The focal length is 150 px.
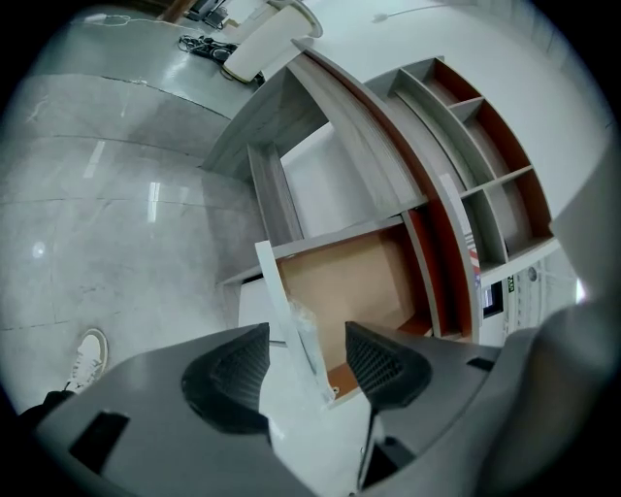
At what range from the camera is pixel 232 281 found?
544 millimetres

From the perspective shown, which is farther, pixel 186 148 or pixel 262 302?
pixel 186 148

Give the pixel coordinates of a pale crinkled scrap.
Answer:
[301,328]

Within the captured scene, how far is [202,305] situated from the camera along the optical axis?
478 millimetres

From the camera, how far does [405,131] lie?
0.17 m

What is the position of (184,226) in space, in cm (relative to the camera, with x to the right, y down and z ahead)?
(-52.9, -10.3, 51.3)

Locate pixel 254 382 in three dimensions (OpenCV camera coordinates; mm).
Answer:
(-34, 83, 70)

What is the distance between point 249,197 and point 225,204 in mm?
183

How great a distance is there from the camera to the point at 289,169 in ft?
2.67

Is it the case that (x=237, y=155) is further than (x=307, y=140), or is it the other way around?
(x=307, y=140)

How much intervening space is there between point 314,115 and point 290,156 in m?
0.30

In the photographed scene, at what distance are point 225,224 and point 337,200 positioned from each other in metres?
0.56

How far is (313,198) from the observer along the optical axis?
736 mm

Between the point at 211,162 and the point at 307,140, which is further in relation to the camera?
the point at 307,140

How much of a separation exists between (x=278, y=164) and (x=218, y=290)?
2.115 feet

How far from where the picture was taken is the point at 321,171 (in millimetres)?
696

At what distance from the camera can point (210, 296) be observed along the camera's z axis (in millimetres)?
513

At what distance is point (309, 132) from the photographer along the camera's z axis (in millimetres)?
636
